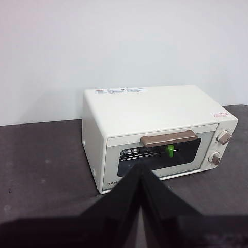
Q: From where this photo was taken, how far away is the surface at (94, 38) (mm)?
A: ~744mm
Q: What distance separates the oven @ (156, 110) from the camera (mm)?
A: ~581mm
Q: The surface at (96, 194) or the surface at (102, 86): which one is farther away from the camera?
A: the surface at (102, 86)
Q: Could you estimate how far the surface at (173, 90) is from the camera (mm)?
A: ~693mm
